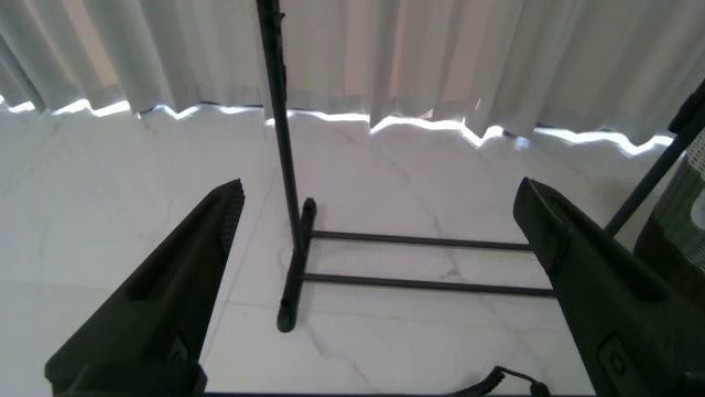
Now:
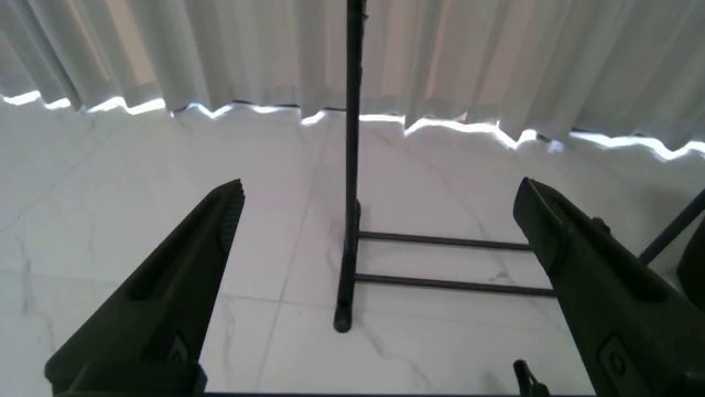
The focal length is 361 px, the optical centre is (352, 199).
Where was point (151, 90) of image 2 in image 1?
[116, 93]
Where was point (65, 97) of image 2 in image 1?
[29, 101]
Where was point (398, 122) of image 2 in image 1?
[364, 121]
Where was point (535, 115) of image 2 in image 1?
[499, 112]
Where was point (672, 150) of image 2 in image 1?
[637, 145]
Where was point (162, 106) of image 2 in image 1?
[127, 108]
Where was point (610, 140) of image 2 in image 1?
[576, 136]
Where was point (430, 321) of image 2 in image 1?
[375, 320]
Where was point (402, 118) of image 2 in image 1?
[367, 117]
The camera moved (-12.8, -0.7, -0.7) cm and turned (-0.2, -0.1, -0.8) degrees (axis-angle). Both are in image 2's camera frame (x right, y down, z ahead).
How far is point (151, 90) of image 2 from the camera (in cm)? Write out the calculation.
In image 1: (116, 93)
Lens distortion: small
Without the rotation = (116, 93) rotated by (0.2, 0.1, 0.8) degrees = (118, 88)
Shift in x = 118 − 151 = -33 px
Pixels from centre = 118 − 352 = -234 px
Depth = (focal length × move right − pixels from centre × move ahead) / shift = (361 × (-12.8) − (-234) × (-0.7)) / (-33) = (-4620.8 − 163.8) / (-33) = -4784.6 / (-33) = 145.0 cm
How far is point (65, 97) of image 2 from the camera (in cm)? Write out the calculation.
In image 1: (29, 101)
Lens distortion: too large to triangulate
Estimated depth ≈ 141.5 cm
